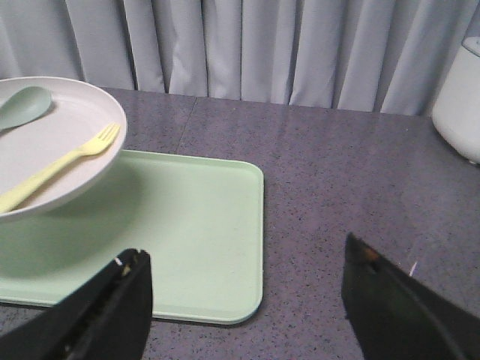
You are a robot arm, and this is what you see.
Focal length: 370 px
The camera sees the yellow fork @ <102, 140> at a depth of four hundred twelve millimetres.
The distance from the fingertips to the pale grey-green spoon @ <27, 104> is four hundred thirty-five millimetres.
Along the camera's viewing axis, the light green tray @ <190, 210> is four hundred sixty-one millimetres out.
